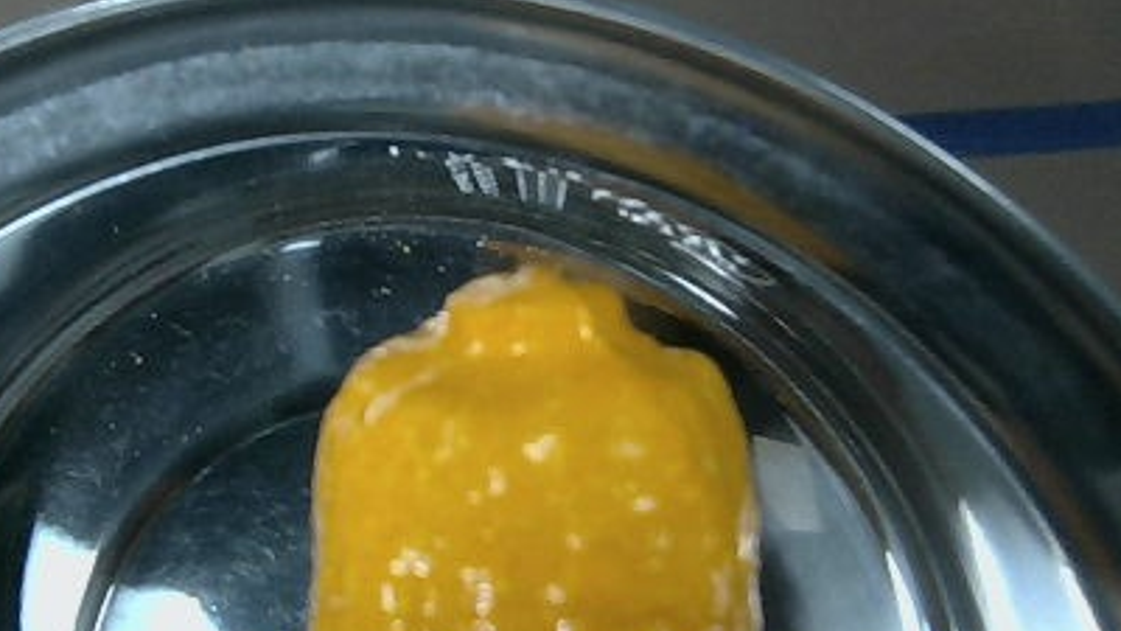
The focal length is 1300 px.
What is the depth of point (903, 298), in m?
0.165
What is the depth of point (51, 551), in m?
0.245
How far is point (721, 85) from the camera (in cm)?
16.1
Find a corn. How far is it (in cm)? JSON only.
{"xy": [536, 598], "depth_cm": 11.9}
